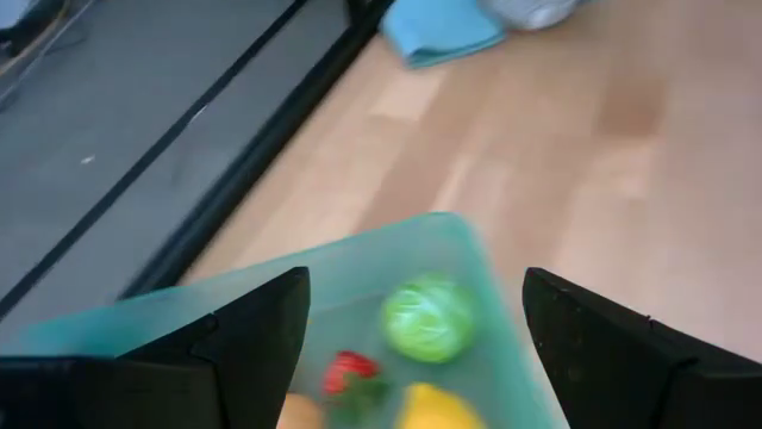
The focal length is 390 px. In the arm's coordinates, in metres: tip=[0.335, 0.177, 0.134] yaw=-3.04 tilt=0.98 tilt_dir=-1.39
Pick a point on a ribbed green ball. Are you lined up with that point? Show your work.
Ribbed green ball: at (429, 318)
Going straight down, the gripper lands at: (432, 382)
Error right in the picture ≈ 0.001 m
Error up in the picture ≈ 0.029 m
Picture right, in the arm's axes = (cos(yaw), sin(yaw)) = (cos(-3.04), sin(-3.04)) = (-0.995, -0.101)
Picture up, in the arm's axes = (-sin(yaw), cos(yaw)) = (0.101, -0.995)
Move = error right * picture right + error up * picture up = 0.001 * (-0.995, -0.101) + 0.029 * (0.101, -0.995) = (0.002, -0.029) m
New position = tip + move = (0.335, 0.177) + (0.002, -0.029) = (0.337, 0.148) m
Distance to move = sqrt(0.002^2 + (-0.029)^2) = 0.029 m
Lined up (within 0.02 m)? 0.029 >= 0.02, so no
